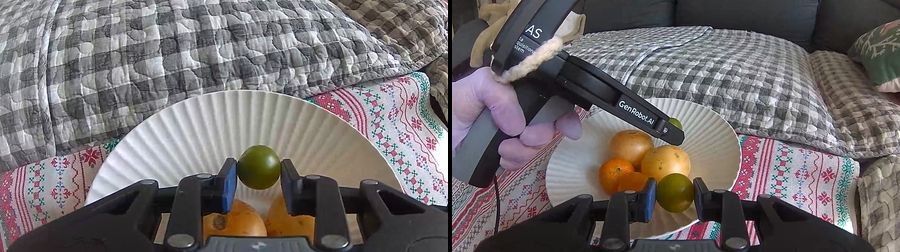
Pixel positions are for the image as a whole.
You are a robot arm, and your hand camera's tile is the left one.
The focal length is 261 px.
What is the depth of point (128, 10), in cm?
22.0
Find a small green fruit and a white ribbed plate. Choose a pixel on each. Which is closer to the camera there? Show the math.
Small green fruit: at (259, 171), depth ≈ 14.2 cm
White ribbed plate: at (203, 125), depth ≈ 18.2 cm
Comparison: 14.2 < 18.2
Answer: small green fruit
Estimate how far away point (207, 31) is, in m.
0.219
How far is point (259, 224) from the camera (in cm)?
13.8
